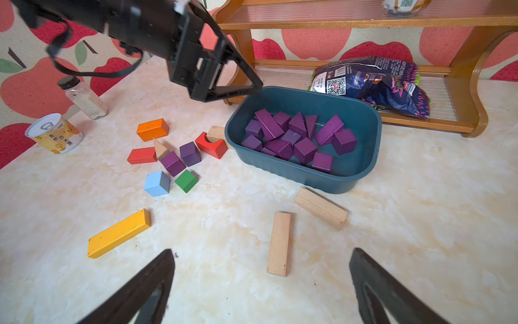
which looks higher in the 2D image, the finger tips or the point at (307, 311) The finger tips are higher in the 2D image.
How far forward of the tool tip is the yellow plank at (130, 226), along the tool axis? The yellow plank at (130, 226) lies ahead of the gripper tips, along the gripper axis, by 15.3 centimeters.
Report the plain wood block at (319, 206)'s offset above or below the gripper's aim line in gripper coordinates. For the arm to point straight at the plain wood block at (319, 206), its up/down shift in the gripper's own frame is 9.8 centimeters down.
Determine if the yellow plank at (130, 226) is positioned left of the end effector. yes
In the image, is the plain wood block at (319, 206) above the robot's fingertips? Yes.
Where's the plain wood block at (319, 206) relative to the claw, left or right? In this image, the plain wood block at (319, 206) sits on the gripper's right.
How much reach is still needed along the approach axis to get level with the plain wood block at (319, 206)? Projected onto the approach axis, the distance from the fingertips to the plain wood block at (319, 206) comes to 15.1 centimeters.
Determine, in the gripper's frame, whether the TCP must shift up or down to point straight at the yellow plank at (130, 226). To aim directly at the yellow plank at (130, 226), the end effector must shift, in its own frame, down.
